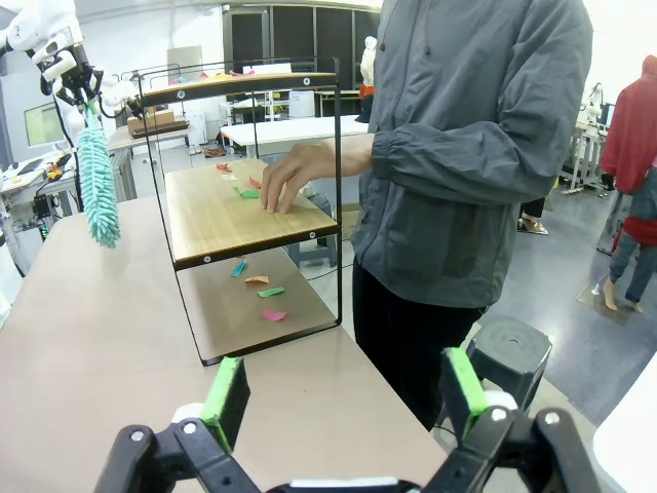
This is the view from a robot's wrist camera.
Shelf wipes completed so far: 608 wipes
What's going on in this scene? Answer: A person in a grey jacket is reaching onto the middle level of a small wooden rack with a black metal frame, which has colourful scraps scattered on it. A robot arm at the left holds a fluffy teal duster over the table. Behind them is a large workroom with tables, equipment and a figure in a red hoodie.
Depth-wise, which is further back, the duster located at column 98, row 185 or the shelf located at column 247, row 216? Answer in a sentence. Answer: It's the duster.
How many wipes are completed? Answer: 608 wipes
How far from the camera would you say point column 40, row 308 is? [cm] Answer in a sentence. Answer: That's 55.5 centimeters.
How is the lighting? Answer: The room is brightly lit, with some washed-out white areas.
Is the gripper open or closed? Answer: It's open.
